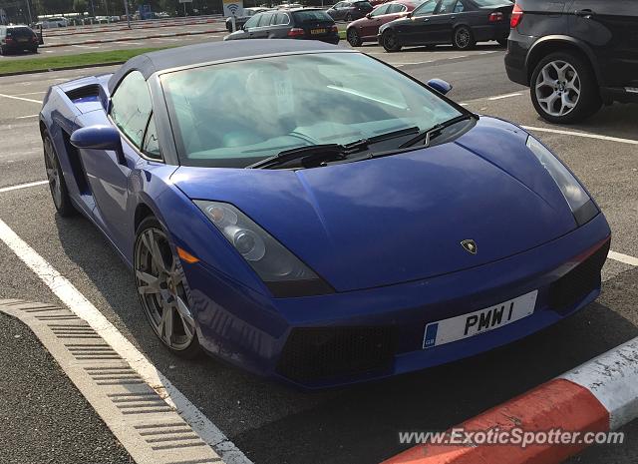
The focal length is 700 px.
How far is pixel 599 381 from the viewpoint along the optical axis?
2541 mm

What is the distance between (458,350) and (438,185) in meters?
0.70

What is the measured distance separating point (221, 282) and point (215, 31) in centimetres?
3921

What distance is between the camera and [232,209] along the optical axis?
9.02ft

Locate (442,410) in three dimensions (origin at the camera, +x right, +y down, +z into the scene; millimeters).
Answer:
(466, 676, 2668)

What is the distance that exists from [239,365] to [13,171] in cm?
542

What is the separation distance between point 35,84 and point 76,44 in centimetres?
2338

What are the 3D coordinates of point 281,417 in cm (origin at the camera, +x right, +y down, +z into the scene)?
(-14, 71, 270)

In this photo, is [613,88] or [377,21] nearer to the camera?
[613,88]

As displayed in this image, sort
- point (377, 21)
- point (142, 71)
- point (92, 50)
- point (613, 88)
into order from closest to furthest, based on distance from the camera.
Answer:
point (142, 71)
point (613, 88)
point (377, 21)
point (92, 50)

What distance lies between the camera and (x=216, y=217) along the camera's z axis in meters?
2.72

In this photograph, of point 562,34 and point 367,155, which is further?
point 562,34

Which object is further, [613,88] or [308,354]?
[613,88]

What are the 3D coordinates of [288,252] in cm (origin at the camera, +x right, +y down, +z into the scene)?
(-11, 8, 254)

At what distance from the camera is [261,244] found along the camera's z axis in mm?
2588

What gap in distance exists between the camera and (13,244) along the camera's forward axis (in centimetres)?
493

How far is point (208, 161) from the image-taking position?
3127 mm

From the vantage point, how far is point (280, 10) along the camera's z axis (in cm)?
2147

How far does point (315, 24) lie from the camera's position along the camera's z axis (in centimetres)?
2108

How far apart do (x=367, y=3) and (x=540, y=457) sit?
37750 mm

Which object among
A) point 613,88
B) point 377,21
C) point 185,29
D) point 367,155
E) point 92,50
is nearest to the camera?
point 367,155

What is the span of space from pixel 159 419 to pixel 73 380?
480 mm

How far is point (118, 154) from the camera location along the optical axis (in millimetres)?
3666
